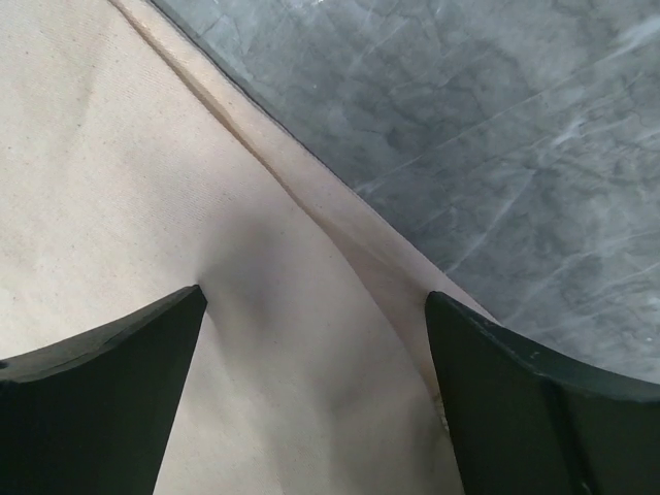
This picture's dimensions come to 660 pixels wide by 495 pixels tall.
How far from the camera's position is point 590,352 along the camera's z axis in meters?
0.165

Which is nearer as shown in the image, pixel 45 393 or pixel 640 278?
pixel 45 393

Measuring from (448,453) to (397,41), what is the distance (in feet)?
0.557

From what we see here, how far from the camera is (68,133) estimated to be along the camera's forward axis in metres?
0.136

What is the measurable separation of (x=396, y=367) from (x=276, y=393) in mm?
54

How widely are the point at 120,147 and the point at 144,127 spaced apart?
0.012m

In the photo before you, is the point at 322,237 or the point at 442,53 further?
the point at 322,237

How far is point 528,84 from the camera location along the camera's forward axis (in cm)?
12.1

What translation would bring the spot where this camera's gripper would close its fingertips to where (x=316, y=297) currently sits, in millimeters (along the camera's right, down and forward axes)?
(1, 1, 11)

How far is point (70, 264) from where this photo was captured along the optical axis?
162mm

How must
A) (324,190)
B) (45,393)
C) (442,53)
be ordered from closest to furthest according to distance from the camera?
(45,393)
(442,53)
(324,190)

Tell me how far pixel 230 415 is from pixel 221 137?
0.127 m

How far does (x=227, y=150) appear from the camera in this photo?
0.444 feet

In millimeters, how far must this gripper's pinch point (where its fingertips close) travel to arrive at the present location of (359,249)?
25

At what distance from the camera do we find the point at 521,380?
7.6 cm

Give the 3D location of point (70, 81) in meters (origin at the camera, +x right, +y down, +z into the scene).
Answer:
(-0.083, -0.054, 0.128)

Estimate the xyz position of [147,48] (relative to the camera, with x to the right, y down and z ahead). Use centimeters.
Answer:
(-5.5, -6.2, 12.2)

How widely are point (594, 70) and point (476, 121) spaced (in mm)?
35

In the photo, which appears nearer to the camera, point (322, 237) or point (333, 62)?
point (333, 62)

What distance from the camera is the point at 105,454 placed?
87 millimetres

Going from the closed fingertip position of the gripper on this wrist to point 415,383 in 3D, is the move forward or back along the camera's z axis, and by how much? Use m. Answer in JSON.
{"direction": "forward", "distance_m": 0.024}

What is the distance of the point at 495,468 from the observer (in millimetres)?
87

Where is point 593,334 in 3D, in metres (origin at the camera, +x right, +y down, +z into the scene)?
(0.107, 0.034, 0.161)

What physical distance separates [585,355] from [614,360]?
0.49 inches

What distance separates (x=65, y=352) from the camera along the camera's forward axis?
8.5cm

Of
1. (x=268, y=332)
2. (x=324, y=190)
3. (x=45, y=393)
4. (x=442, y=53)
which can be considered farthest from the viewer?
(x=268, y=332)

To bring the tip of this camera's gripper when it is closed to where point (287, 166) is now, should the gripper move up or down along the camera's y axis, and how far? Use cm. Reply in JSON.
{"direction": "up", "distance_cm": 4.6}
